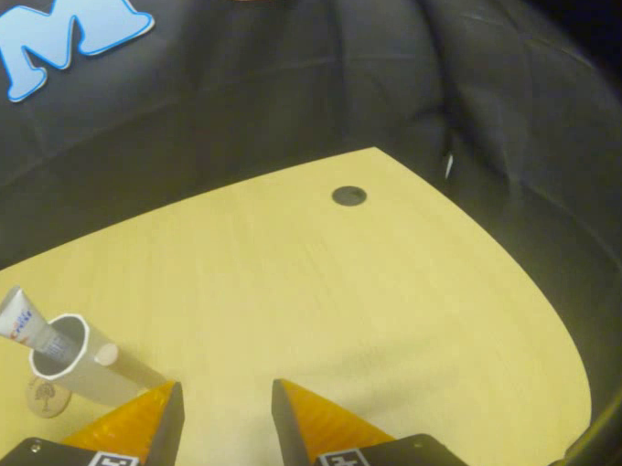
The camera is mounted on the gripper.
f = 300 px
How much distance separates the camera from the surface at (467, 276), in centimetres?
about 31.9 centimetres
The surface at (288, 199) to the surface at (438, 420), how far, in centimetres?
about 40.9 centimetres
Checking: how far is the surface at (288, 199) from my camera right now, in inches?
about 18.9 inches
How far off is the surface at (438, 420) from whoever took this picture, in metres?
about 0.193 metres
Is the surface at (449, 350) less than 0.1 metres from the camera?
no
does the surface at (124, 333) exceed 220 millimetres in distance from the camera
yes
